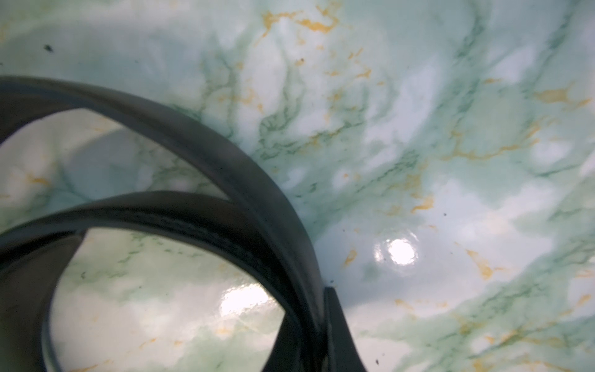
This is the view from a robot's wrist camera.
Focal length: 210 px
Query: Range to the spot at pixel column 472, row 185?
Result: Approximately 8.7 cm.
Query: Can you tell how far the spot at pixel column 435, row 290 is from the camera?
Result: Estimated at 9.6 cm.
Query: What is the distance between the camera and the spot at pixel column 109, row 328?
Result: The camera is 10.2 cm from the spot at pixel column 109, row 328.
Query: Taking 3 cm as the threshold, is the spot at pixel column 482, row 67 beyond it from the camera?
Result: yes
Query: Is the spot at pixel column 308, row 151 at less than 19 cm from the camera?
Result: yes
